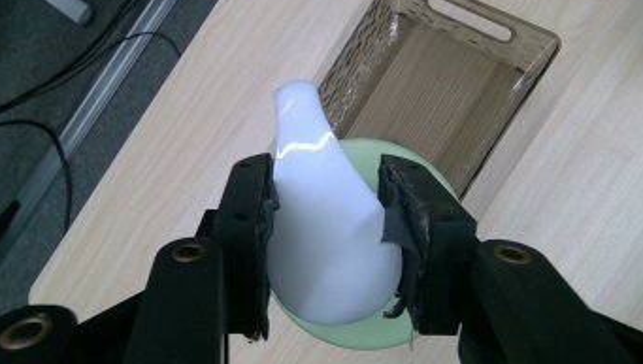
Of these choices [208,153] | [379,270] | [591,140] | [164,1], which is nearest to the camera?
[379,270]

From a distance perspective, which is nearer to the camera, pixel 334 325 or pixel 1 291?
pixel 334 325

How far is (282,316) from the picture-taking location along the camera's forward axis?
430mm

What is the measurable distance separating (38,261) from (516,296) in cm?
145.7

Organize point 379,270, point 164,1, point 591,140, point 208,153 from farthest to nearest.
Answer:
point 164,1 > point 208,153 > point 591,140 > point 379,270

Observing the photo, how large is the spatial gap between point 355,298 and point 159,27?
1.302 metres

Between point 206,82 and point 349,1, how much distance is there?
0.187 meters

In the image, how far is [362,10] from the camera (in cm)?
44.4

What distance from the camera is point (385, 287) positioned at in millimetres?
96

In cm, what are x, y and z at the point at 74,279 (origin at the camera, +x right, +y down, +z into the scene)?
(-29.8, 11.8, 47.4)

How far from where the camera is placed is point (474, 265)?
76mm

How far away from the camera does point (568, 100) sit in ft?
1.318

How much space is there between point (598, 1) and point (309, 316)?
460 millimetres

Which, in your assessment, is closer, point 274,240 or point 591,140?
point 274,240

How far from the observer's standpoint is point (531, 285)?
6.6cm

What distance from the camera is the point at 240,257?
7.7 cm

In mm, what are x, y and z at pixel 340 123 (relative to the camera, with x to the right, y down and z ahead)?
(19, -62, 435)

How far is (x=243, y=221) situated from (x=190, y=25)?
4.121ft

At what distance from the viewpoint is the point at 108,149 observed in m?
1.183

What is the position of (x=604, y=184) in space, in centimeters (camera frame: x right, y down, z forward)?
(25.6, 0.1, 39.0)

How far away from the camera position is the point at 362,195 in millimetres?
99

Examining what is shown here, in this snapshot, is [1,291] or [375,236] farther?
[1,291]

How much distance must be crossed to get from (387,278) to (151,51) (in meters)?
1.283
